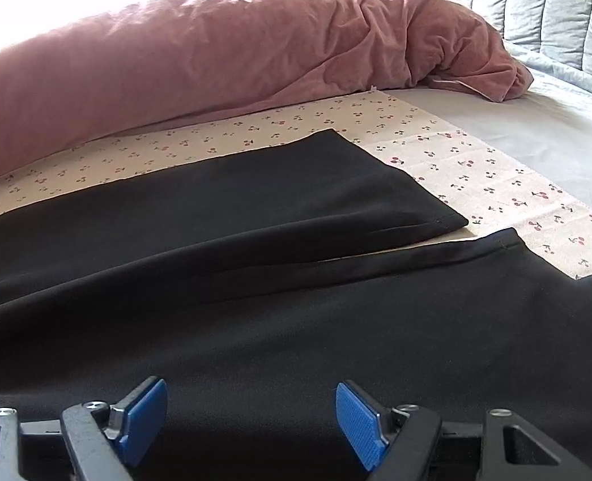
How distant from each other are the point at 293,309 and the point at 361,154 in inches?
9.05

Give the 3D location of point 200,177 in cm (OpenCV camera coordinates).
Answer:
(-9.0, -6.1, 39.2)

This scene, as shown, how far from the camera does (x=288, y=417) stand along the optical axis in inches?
6.85

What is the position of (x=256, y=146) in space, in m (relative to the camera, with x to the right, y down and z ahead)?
(-0.044, -0.108, 0.477)

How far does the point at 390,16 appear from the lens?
616 mm

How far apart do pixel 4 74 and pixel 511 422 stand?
57.7 cm

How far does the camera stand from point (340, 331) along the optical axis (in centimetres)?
21.8

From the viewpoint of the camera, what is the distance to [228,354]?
0.205 metres

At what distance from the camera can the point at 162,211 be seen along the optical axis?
34.1 centimetres

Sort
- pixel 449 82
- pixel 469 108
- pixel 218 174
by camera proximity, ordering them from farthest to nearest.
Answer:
pixel 449 82 > pixel 469 108 > pixel 218 174

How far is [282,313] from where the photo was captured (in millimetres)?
228

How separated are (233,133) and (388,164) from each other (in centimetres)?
20.9

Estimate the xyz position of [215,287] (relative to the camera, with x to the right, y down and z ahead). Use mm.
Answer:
(-46, 27, 239)

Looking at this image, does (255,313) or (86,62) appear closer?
(255,313)

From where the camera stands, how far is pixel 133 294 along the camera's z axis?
22.8 centimetres

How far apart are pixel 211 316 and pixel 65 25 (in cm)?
48.3

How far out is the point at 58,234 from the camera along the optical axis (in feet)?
1.039

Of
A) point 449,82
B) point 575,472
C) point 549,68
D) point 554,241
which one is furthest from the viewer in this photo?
point 549,68

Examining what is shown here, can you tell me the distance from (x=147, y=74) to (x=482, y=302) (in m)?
0.463

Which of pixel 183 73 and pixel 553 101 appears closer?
pixel 183 73

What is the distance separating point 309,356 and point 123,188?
26.8 centimetres

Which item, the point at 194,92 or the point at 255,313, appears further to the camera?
the point at 194,92

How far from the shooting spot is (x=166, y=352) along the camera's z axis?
205 millimetres
